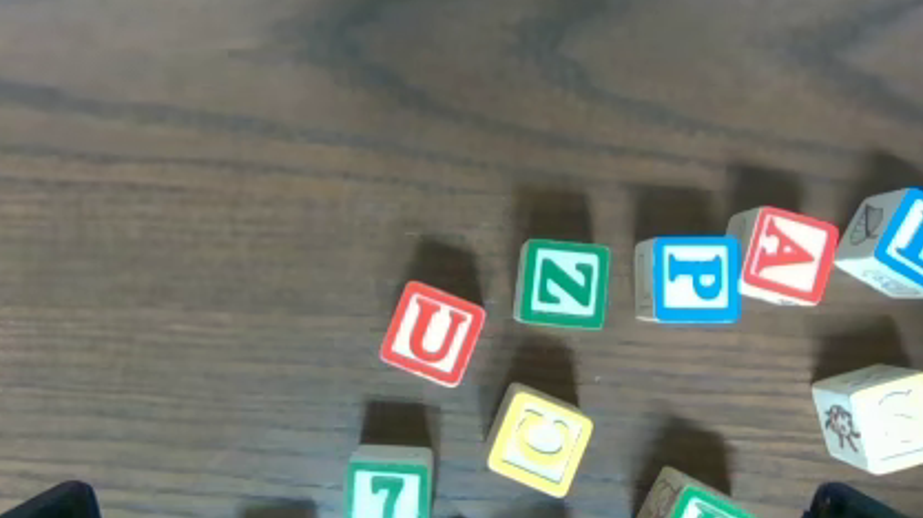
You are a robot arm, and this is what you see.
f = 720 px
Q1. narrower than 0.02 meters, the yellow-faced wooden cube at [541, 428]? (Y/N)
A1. N

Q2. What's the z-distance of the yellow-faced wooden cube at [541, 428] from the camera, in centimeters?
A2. 25.4

